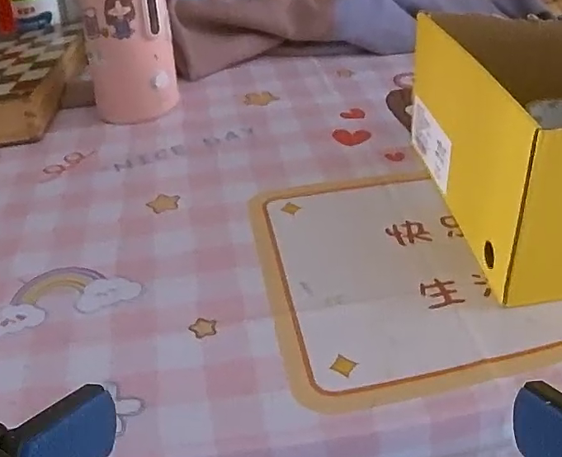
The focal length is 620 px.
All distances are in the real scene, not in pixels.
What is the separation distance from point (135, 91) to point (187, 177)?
0.447 feet

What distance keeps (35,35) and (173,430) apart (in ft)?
2.115

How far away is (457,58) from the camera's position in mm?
390

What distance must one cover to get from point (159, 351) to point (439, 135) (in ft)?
0.831

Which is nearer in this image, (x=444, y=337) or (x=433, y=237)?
(x=444, y=337)

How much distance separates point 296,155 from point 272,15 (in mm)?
266

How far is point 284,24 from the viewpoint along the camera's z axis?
70.5 cm

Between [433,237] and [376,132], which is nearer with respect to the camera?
[433,237]

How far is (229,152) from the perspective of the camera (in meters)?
0.535

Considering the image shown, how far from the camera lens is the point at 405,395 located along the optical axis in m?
0.307

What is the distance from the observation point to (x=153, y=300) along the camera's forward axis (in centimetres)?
37.9

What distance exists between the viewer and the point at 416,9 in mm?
745

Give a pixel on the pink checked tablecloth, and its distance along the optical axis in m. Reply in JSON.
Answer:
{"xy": [0, 241], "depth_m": 0.443}

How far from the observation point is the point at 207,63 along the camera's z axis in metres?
0.687

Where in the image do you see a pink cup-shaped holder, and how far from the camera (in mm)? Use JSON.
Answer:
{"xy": [133, 39], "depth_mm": 548}

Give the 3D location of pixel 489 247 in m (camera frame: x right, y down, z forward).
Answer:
(0.131, 0.011, 0.372)

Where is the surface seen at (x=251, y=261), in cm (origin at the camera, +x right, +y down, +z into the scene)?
(-2.0, 2.1, 40.7)

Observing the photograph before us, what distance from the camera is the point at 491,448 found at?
0.299 meters

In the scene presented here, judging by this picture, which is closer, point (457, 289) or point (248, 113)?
point (457, 289)

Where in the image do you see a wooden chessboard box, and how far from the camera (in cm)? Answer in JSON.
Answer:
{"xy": [0, 95], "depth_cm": 56.7}
